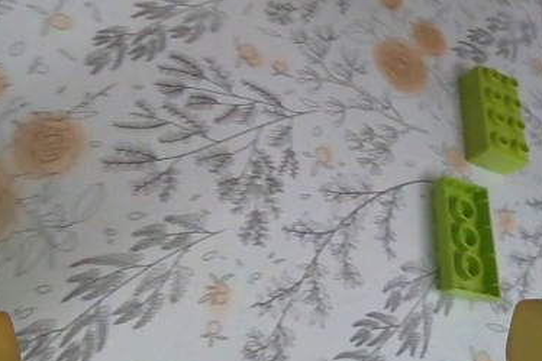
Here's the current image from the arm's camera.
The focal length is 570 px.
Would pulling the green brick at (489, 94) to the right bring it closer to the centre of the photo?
no

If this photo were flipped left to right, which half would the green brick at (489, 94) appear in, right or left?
left

